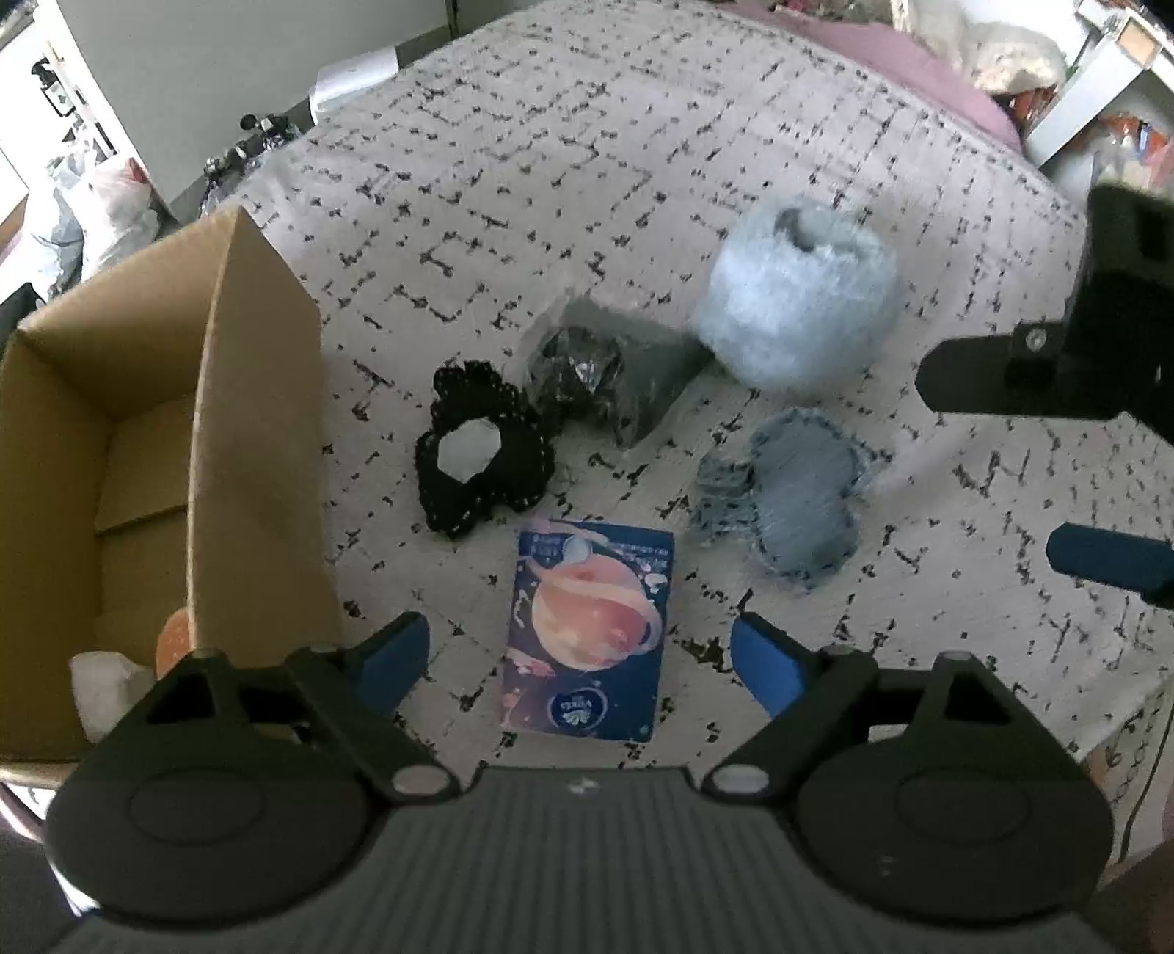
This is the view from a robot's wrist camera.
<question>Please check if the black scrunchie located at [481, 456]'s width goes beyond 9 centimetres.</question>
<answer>nope</answer>
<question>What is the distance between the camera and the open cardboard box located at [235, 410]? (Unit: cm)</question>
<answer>14.3 centimetres</answer>
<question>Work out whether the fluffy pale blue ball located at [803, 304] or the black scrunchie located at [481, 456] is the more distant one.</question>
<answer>the black scrunchie</answer>
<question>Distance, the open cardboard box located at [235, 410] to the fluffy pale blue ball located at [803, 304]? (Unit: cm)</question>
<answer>19.4 centimetres</answer>
